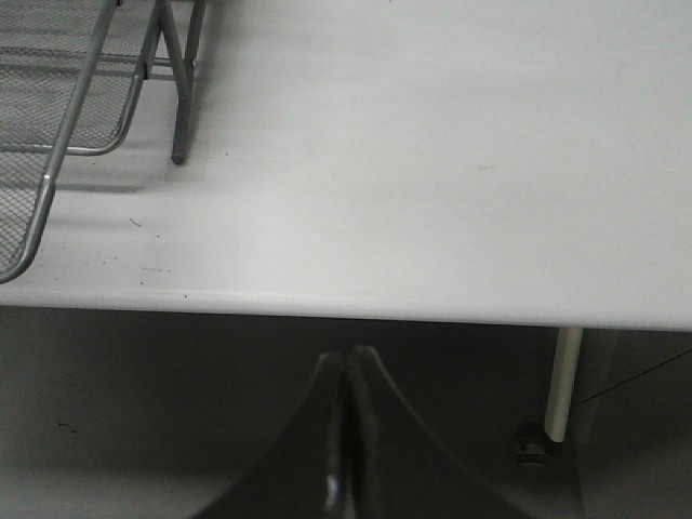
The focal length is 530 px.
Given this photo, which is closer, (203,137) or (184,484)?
(203,137)

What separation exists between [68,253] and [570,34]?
47.1 cm

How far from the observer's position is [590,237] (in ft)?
1.321

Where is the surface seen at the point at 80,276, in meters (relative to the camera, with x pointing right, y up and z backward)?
(-0.181, -0.020, -0.371)

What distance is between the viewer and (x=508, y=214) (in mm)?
409

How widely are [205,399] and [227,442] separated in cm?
9.9

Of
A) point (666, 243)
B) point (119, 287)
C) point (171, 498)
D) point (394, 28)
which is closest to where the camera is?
point (119, 287)

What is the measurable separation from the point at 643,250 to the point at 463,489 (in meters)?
0.397

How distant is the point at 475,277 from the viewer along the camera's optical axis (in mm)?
384

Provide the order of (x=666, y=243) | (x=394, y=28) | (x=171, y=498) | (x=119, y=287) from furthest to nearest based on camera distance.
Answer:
(x=171, y=498) → (x=394, y=28) → (x=666, y=243) → (x=119, y=287)

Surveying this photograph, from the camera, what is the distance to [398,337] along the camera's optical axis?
0.890 m

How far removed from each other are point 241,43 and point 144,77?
0.137 metres

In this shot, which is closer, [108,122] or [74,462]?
[108,122]

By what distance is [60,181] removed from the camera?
1.324 ft

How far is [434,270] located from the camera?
1.261 ft

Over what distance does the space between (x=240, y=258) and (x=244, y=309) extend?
37mm

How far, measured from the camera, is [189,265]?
1.242ft

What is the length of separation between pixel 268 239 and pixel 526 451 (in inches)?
31.08

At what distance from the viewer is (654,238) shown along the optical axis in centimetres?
40.5

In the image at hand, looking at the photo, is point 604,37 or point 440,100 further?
point 604,37

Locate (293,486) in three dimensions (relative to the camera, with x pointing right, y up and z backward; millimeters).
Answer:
(-6, -30, -66)

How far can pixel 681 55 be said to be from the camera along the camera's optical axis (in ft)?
1.630

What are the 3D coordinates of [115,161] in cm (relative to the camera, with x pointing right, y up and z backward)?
(-17.6, 6.6, -41.4)
